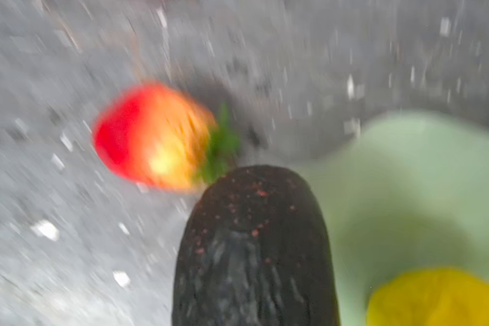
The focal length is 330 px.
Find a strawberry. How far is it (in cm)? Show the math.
Position in the image: (165, 143)
Opposite edges: (148, 185), (182, 93)
Size in the image = √((182 - 148)² + (185 - 93)²) = 98 px
Actual size ≈ 4.4 cm
Depth = focal length · actual size / size in the image = 330 · 4.4 / 98 = 14.8 cm
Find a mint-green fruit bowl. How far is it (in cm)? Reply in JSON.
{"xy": [437, 192], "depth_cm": 17.0}
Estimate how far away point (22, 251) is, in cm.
19.1
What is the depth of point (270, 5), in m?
0.21
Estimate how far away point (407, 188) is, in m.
0.17
